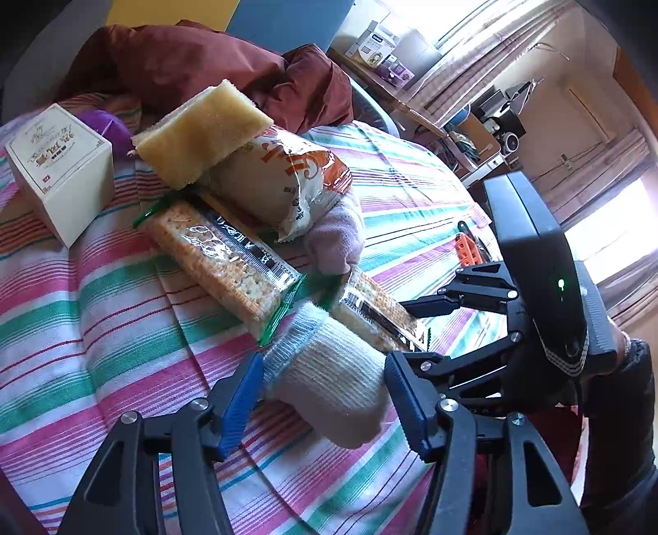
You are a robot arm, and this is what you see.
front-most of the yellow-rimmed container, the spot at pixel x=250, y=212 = not in the image
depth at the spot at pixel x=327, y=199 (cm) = 18.3
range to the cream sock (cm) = 10.9
